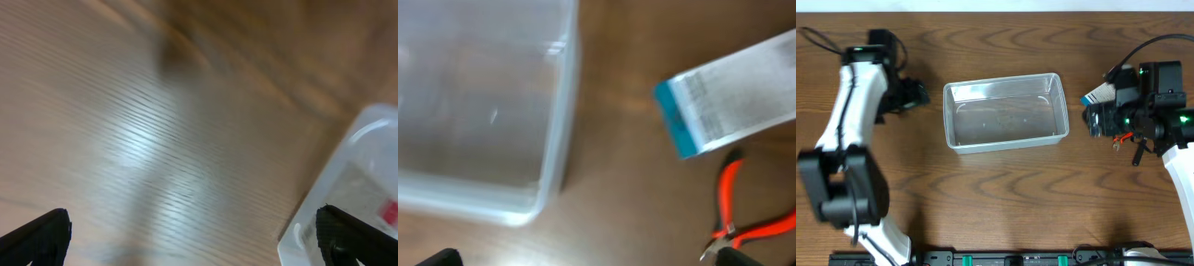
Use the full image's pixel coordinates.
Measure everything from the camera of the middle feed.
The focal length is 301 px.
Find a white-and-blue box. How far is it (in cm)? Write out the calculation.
Location: (752, 85)
Opposite edges: (736, 53), (765, 128)
Size in the image = sqrt((765 - 736)**2 + (128 - 53)**2) = 80 px
Actual size ~ 7.3 cm
Distance = focal length * actual size / size in the image = 301 * 7.3 / 80 = 27.5 cm
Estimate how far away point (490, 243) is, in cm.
31.6
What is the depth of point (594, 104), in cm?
31.1
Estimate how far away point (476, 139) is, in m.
0.327
